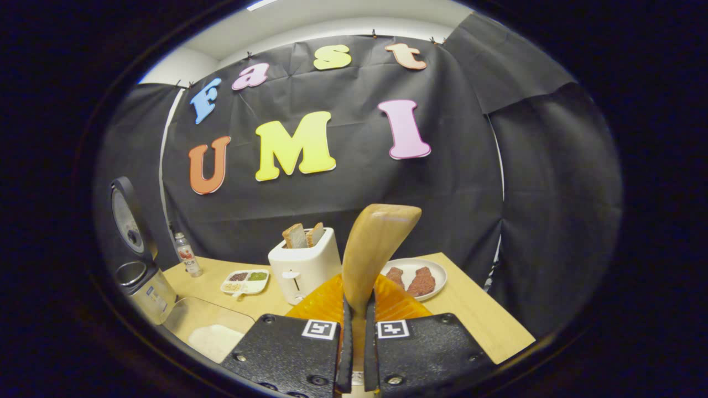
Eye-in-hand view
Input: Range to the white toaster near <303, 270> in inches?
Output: 12.6 inches
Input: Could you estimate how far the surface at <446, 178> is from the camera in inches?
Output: 25.9 inches
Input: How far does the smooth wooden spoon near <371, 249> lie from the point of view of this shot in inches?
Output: 3.4 inches
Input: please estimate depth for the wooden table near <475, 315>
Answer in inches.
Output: 8.9 inches
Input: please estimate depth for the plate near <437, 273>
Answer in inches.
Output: 16.0 inches
